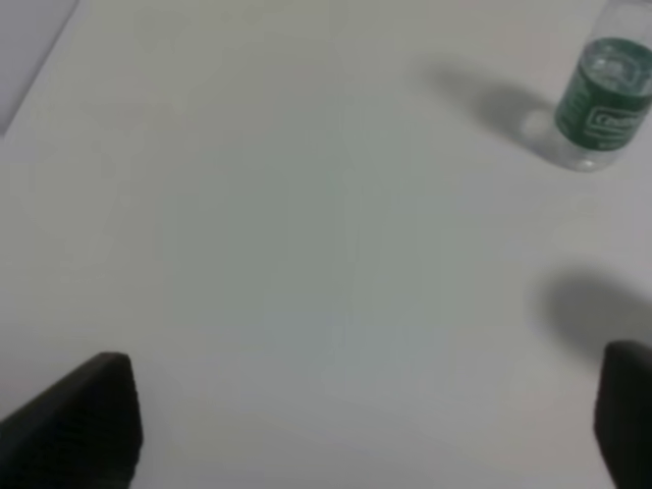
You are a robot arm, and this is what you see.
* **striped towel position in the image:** not in frame
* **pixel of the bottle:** (600, 101)
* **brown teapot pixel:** not in view
